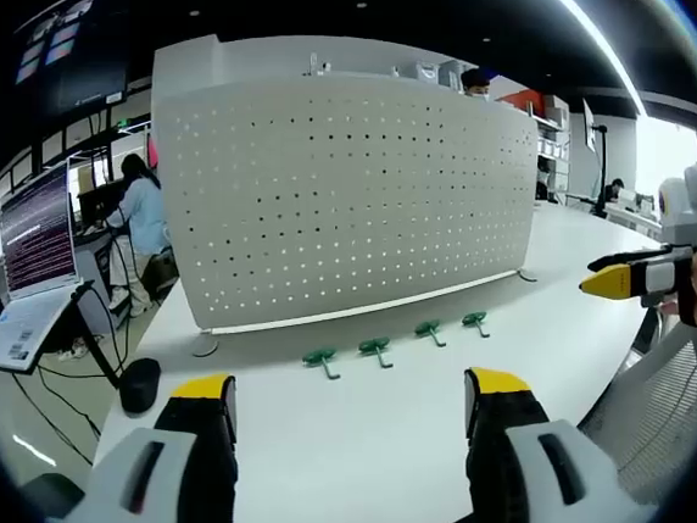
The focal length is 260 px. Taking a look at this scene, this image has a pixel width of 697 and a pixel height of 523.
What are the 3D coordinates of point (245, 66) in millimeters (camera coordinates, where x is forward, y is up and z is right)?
(2032, 2101, -1116)

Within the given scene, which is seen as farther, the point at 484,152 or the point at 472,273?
the point at 472,273

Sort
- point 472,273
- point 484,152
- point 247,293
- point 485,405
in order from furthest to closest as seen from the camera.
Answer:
point 472,273
point 484,152
point 247,293
point 485,405

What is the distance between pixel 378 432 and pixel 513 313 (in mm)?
326

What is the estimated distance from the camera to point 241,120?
277mm

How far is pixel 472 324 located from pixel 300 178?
0.348 meters

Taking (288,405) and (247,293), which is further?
(247,293)

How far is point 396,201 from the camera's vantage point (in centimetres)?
38.0

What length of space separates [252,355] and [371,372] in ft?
0.560

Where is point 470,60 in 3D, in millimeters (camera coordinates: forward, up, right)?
(2519, 2846, 1755)

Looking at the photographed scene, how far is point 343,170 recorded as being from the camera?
13.40 inches

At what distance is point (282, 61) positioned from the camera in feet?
6.965

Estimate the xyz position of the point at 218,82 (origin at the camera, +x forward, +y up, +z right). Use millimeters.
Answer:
(2003, 1906, -1391)

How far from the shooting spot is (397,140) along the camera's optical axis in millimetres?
344

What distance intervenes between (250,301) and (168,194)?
20.2 centimetres

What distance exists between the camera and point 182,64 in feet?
5.407

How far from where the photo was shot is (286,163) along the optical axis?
1.039 ft

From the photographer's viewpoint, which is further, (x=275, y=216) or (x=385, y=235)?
(x=385, y=235)

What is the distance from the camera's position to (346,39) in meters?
2.179

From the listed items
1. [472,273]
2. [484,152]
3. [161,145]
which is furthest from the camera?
[472,273]

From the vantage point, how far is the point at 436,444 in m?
0.203

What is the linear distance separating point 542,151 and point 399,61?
2429 mm

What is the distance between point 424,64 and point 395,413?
2.981 m
